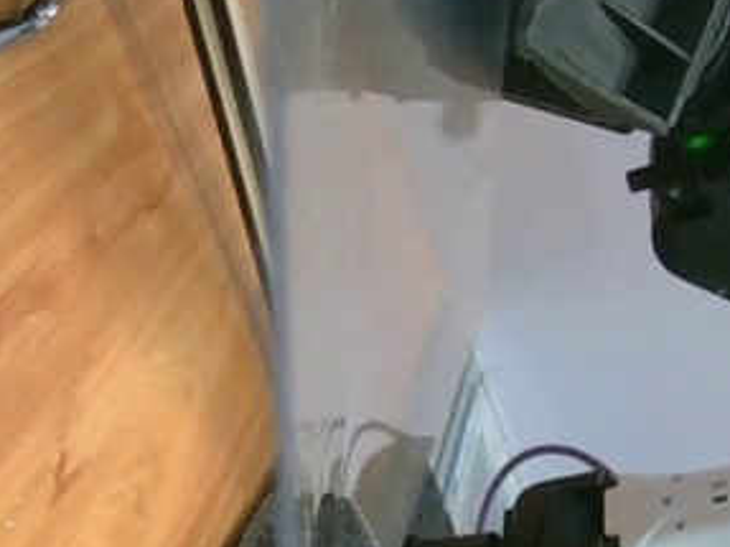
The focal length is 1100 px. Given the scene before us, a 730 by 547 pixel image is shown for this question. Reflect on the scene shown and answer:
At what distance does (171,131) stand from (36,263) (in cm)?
14.9

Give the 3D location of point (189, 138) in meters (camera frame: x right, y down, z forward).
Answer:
(-0.093, -0.070, 0.586)

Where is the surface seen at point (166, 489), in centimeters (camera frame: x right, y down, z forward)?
(-9.0, 9.8, 48.8)

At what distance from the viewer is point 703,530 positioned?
0.614 metres

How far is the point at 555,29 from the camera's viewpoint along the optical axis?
28.8cm

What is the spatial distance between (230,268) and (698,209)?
0.252 meters

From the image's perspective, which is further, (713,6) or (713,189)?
(713,189)

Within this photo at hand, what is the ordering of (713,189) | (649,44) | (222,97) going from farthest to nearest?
1. (222,97)
2. (713,189)
3. (649,44)

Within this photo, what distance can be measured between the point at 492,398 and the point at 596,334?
116 mm

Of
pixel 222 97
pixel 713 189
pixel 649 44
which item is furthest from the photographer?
pixel 222 97

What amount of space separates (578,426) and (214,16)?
594mm

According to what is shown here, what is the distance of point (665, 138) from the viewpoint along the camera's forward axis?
453mm

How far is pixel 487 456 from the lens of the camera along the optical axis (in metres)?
0.958

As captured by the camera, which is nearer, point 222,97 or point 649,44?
point 649,44

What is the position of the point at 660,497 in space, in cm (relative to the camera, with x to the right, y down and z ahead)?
(17.2, 13.2, 64.2)

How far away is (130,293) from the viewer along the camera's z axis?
49.8 centimetres

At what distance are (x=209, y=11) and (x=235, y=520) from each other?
9.74 inches

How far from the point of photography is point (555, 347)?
96.9 centimetres

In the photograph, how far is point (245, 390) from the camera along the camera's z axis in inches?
22.77

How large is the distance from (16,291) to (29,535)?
95 millimetres

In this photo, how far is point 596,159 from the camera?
87.5 cm

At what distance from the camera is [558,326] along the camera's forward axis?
0.958 m

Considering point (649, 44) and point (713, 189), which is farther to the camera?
point (713, 189)
